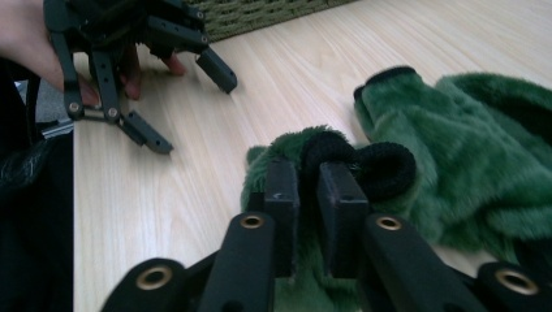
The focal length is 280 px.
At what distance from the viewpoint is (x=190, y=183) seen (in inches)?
8.48

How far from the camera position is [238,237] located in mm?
64

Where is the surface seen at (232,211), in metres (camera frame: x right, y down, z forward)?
(-0.030, 0.039, 0.199)

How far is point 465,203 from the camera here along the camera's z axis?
0.478 ft

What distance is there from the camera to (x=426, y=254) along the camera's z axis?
0.058 meters

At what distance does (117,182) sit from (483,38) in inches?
14.62

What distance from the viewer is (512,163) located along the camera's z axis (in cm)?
14.2

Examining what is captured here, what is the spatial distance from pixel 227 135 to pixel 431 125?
0.152m

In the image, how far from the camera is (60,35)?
188 mm

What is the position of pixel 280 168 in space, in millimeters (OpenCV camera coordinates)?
(2, 4, 91)

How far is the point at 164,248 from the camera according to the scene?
0.617ft

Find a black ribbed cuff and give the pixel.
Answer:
[384, 165]

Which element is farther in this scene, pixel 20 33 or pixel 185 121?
pixel 185 121

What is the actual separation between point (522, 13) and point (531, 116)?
0.615ft

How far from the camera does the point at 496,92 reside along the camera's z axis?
0.208m

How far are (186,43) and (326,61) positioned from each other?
0.440 ft

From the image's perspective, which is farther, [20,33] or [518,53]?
[518,53]

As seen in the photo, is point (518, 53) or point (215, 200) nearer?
point (215, 200)
